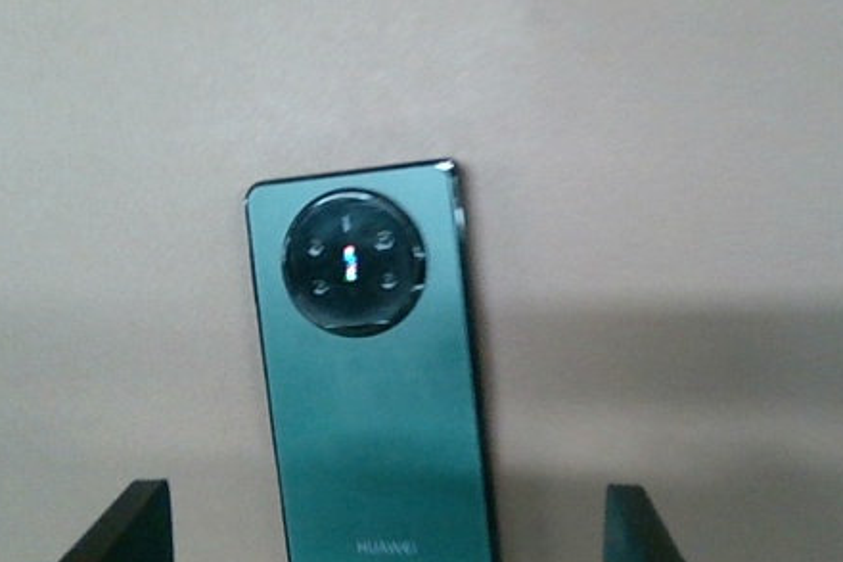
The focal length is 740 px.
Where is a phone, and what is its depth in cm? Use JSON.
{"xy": [359, 277], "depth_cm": 23.3}
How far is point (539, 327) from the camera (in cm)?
24.1
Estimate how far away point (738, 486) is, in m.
0.231
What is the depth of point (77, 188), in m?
0.267
